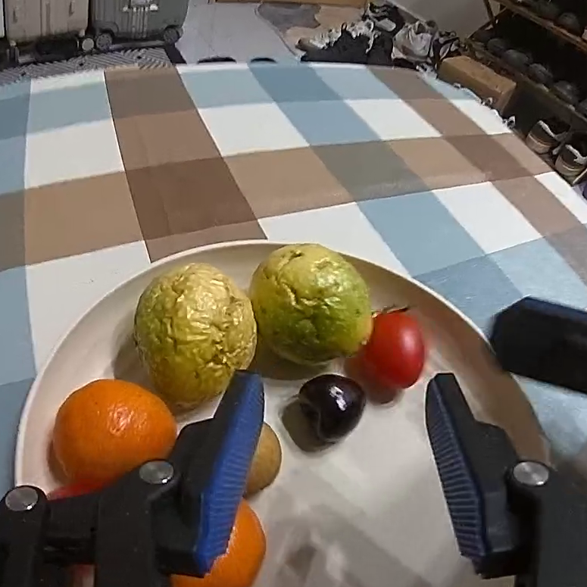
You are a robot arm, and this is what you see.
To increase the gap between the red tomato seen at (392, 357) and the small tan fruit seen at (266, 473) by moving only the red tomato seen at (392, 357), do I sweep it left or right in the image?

right

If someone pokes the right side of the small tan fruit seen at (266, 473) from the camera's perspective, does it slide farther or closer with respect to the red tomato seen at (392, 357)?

farther

